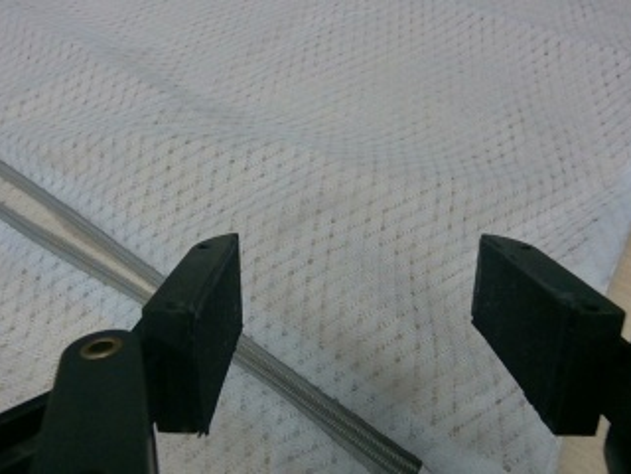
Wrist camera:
<question>Work out how far point (253, 26) is from point (168, 135). Measure in centimetres. No need to be exact. Leave out the unit.</question>
<answer>10</answer>
<question>What's the camera-distance offset of point (450, 78) beyond point (227, 283)? Measure in centimetres. No need to be exact. Leave out the unit.</question>
<answer>13</answer>
<question>What's the distance to point (24, 344) from the camera position? Measure in centimetres. No need to be exact. Leave out the unit.</question>
<answer>15</answer>
